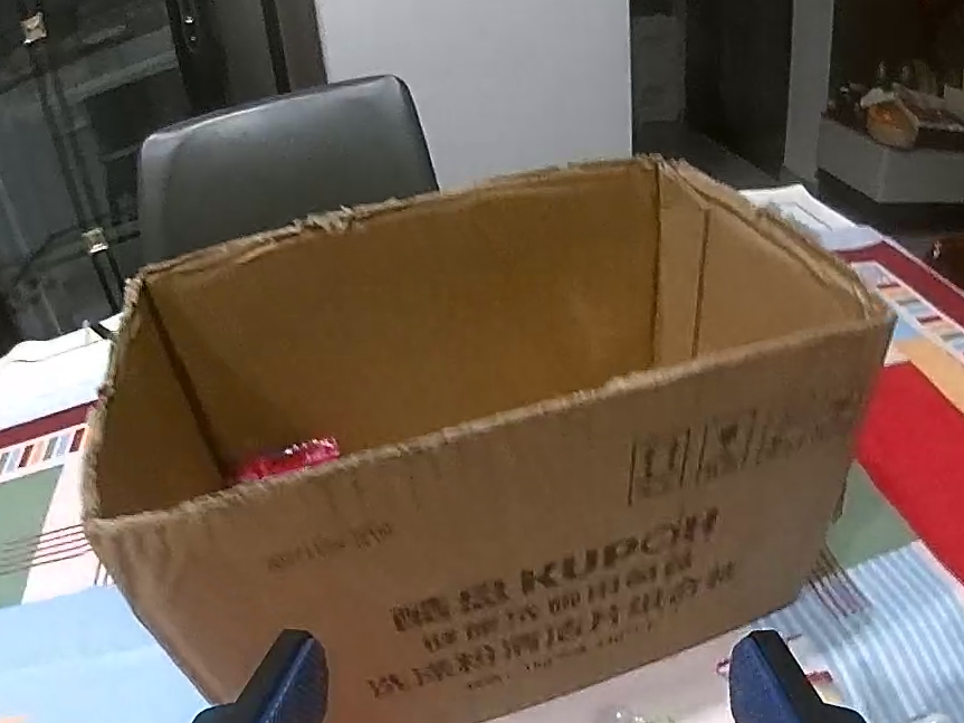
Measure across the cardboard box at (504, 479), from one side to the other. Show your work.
Real size ~ 19.8 cm
Edge pixels: (424, 198), (565, 692)
Size in the image = sqrt((565 - 424)**2 + (692 - 198)**2) = 514 px
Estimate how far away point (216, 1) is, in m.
0.98
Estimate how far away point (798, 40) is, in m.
2.10
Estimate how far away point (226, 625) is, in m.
0.16
